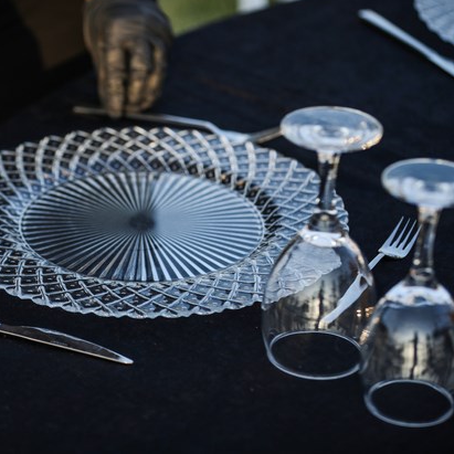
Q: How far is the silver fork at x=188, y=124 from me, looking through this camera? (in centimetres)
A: 149.7 cm
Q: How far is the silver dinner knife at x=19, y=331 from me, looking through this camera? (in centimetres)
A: 117.3 cm
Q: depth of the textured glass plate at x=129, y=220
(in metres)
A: 1.325 m
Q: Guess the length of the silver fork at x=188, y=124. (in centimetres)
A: 19.2 cm
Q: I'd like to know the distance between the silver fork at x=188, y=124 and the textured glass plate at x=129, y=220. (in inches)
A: 8.0 in
